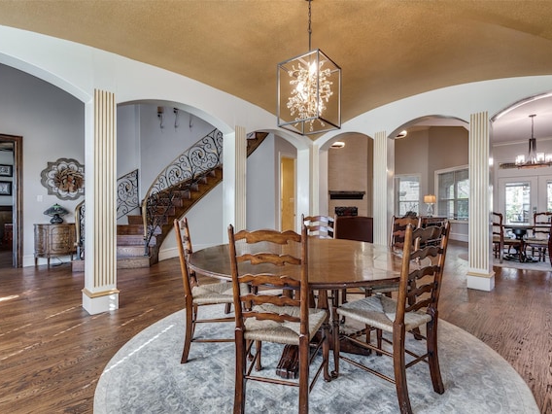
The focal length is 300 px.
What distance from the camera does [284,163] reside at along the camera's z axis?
8442 millimetres

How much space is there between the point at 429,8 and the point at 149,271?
4939 millimetres

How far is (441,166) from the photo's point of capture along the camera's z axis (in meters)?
9.25

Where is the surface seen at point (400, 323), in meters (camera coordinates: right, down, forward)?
(0.66, 0.61, 1.57)

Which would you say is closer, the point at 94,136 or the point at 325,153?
the point at 94,136

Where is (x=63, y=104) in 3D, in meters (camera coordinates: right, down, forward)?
(-4.03, -1.95, 5.80)

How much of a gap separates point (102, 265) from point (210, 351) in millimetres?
1636

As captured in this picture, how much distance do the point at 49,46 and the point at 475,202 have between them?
16.8 ft

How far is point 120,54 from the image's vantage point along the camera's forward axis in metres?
3.24

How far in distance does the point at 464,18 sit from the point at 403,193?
8.27 metres

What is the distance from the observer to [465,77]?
3.76m

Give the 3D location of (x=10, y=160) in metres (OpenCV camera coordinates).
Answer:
(-6.65, -1.16, 7.67)

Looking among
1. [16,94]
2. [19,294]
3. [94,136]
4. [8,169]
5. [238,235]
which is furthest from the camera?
[8,169]

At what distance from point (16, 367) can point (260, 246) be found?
1887 millimetres

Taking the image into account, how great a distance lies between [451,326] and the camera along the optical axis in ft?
8.88

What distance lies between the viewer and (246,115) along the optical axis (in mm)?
4597

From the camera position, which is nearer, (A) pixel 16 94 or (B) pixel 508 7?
(B) pixel 508 7

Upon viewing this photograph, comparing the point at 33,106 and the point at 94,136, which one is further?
the point at 33,106

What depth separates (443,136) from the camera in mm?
9122

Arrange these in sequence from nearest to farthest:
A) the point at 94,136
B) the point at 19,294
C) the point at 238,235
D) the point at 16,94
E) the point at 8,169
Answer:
the point at 238,235 → the point at 94,136 → the point at 19,294 → the point at 16,94 → the point at 8,169

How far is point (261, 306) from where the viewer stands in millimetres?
2069

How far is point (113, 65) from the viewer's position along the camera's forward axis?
3224 millimetres

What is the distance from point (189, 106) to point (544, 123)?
23.3 feet
